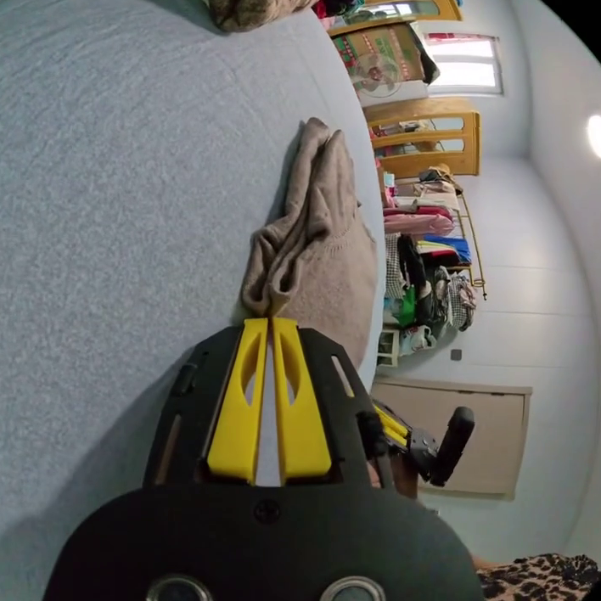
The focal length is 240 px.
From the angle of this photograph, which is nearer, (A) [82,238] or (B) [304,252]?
(A) [82,238]

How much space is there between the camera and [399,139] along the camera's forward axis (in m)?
2.800

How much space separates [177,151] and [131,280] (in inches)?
3.19

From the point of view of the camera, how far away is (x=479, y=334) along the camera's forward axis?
2.050m

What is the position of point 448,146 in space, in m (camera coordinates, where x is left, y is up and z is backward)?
(-2.150, 2.200, -2.700)

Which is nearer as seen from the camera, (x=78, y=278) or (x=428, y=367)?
(x=78, y=278)

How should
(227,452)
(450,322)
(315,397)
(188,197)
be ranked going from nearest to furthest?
(227,452) < (315,397) < (188,197) < (450,322)

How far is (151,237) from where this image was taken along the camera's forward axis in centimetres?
10.2

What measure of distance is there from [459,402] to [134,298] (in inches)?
99.65

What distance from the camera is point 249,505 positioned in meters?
0.041

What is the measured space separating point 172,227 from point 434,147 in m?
3.986

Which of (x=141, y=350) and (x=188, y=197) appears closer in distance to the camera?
(x=141, y=350)

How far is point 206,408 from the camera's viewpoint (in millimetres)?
70

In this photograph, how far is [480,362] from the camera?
1.960m

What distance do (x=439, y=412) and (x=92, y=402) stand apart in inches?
99.20

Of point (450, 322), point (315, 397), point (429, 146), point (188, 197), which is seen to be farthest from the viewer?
point (429, 146)

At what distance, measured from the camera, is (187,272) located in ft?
0.400

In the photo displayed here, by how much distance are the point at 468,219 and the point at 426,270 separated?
1.195m

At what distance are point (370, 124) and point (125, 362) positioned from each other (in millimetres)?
3632

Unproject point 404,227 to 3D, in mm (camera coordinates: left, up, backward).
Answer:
(-1071, 749, -2314)

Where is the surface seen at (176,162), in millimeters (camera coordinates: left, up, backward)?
(67, 81, -113)

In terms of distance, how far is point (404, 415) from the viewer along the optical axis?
2049 millimetres

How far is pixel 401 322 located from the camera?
6.673 ft
